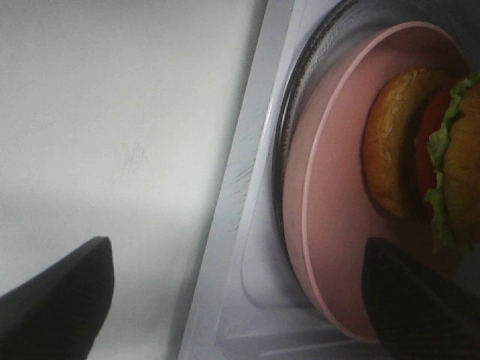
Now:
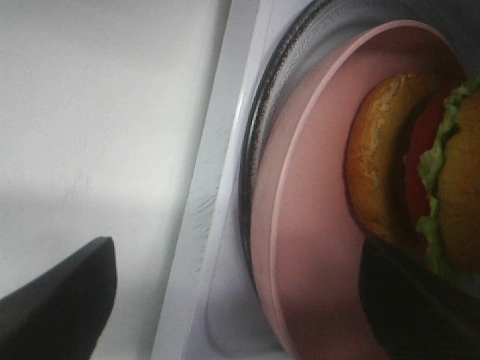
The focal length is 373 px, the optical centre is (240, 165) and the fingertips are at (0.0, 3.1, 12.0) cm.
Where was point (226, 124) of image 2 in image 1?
[262, 107]
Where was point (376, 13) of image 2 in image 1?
[391, 15]
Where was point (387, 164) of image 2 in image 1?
[400, 145]
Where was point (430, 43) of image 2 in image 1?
[439, 41]
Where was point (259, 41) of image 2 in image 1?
[293, 34]
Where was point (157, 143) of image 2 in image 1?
[200, 123]
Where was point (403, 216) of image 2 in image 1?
[412, 191]
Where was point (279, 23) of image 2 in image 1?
[310, 20]
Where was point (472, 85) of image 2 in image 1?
[474, 78]
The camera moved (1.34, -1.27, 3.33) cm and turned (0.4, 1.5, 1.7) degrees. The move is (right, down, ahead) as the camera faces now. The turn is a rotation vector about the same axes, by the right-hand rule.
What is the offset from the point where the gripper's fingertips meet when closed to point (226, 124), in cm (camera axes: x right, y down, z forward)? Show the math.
Match in image 1: (262, 107)
Lens distortion: small
With the camera's turn undone = (262, 107) rotated by (-0.4, -1.5, -1.7) degrees = (251, 109)
Disparity in x = 251 − 226 = 25 px
Pixels from centre = 251 − 240 = 11 px
Depth = (focal length × move right − pixels from centre × move ahead) ÷ disparity = (373 × 1.34 − 11 × 3.33) ÷ 25 = (499.82 − 36.63) ÷ 25 = 463.19 ÷ 25 = 18.5 cm
Right of the camera = (x − centre x) × depth ÷ focal length = (226 − 240) × 18.5 ÷ 373 = -0.7 cm
Down from the camera = (y − centre y) × depth ÷ focal length = (124 − 165) × 18.5 ÷ 373 = -2.0 cm
Offset = (right, down, depth) − fingertips = (-0.7, -2.0, 18.5) − (0.0, 3.1, 12.0) = (-0.7, -5.1, 6.5) cm
If I closed now, would that point be between the fingertips? no
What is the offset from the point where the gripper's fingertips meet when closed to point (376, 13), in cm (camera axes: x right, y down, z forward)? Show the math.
Match in image 1: (391, 15)
Lens distortion: small
With the camera's turn undone = (391, 15) rotated by (-0.4, -1.5, -1.7) degrees = (375, 15)
Disparity in y = 15 − 13 = 2 px, too small to triangulate
Estimated depth ≈ 23.1 cm
Right of the camera ≈ 8.3 cm
Down from the camera ≈ -9.3 cm
Offset = (right, down, depth) − fingertips = (8.3, -9.3, 23.1) − (0.0, 3.1, 12.0) = (8.3, -12.4, 11.1) cm
If I closed now, would that point be between the fingertips? no
